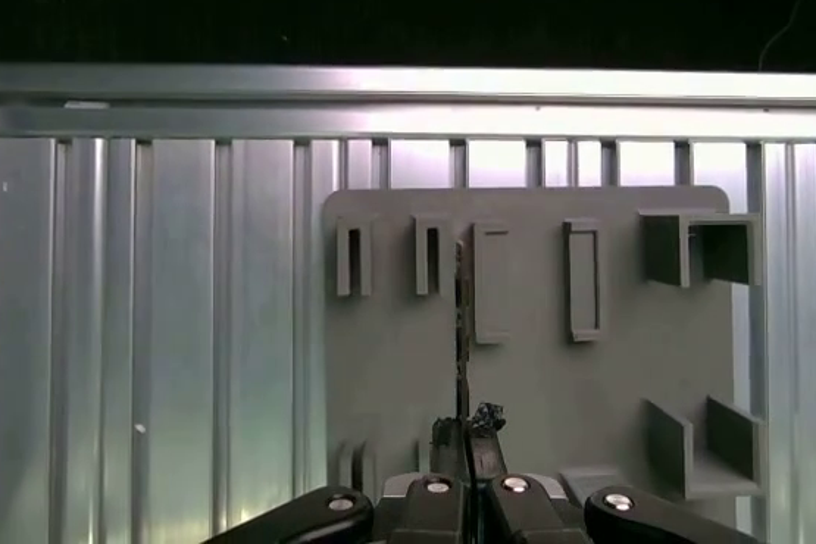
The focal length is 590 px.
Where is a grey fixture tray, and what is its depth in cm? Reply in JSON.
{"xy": [602, 297], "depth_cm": 28.2}
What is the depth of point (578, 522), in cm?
10.5
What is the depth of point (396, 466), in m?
0.288
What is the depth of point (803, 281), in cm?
30.9
